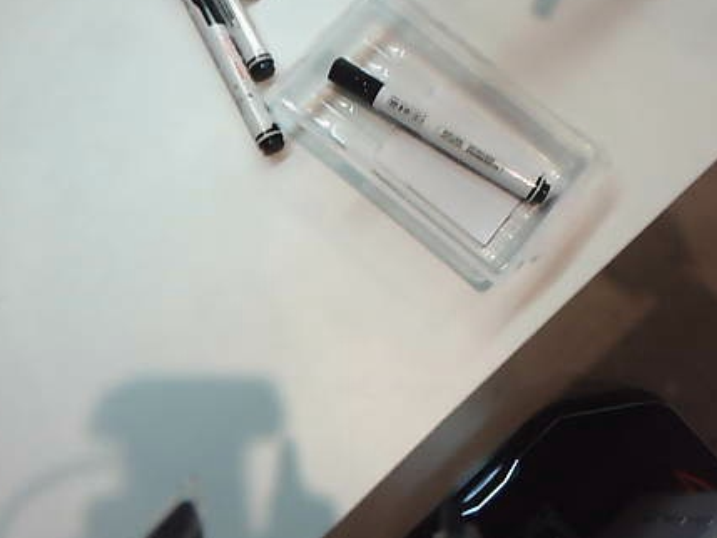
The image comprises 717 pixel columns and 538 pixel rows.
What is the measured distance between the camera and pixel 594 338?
1.177 metres

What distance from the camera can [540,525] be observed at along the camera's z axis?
1040mm

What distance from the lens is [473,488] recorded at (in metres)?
1.091

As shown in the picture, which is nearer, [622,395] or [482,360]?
[482,360]

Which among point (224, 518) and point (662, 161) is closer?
point (224, 518)

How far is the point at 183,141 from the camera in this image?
439 mm

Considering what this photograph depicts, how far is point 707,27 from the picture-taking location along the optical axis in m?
0.467

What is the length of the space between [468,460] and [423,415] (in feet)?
2.478

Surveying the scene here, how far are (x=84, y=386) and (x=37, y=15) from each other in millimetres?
220

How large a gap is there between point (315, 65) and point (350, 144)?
5.4cm

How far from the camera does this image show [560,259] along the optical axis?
17.07 inches

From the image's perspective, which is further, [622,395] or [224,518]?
[622,395]

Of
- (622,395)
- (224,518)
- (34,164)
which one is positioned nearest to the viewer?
(224,518)

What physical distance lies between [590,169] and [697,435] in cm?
77.2

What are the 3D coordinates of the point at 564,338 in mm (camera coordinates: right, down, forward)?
(320, 108, 1175)

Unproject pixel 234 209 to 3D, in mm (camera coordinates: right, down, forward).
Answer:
(-70, -34, 432)

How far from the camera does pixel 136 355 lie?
0.415m

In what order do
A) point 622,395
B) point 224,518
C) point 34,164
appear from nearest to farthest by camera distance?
point 224,518 → point 34,164 → point 622,395

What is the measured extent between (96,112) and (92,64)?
0.101ft

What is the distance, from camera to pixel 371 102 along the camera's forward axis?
1.427 feet

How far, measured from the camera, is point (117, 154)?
0.436 meters

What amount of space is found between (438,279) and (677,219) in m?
0.932

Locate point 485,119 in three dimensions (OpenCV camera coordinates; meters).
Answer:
(0.075, -0.089, 0.444)
